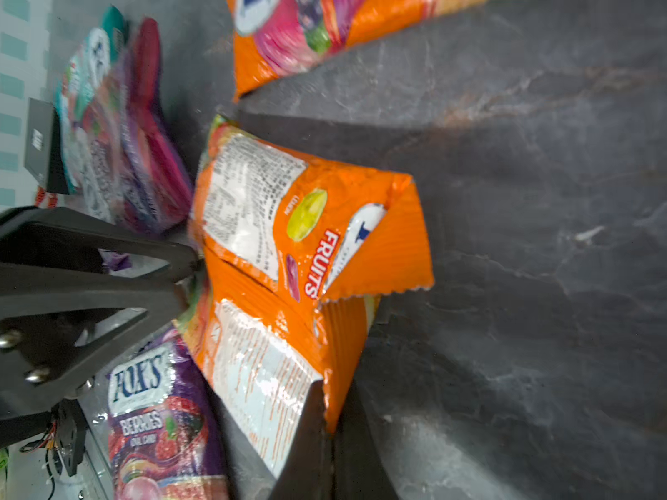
Operator: Find out if the spot at x=264, y=423 is farther than 0.2 m from the camera
Answer yes or no.
Robot: No
Operator: ok so the spot at x=489, y=296 and the spot at x=136, y=134, which one is further away from the camera in this shot
Robot: The spot at x=136, y=134
Operator: Check the photo: how much farther is the spot at x=30, y=119 than the spot at x=383, y=435 in m? Roughly is fine.
Robot: 0.29 m
Operator: Looking at this photo, what's the depth of the spot at x=99, y=293 in m? Roughly is fine.
Robot: 0.12 m
Operator: What depth would a depth sensor at the camera report for the spot at x=77, y=129 in m? Roughly is fine.
Robot: 0.24 m
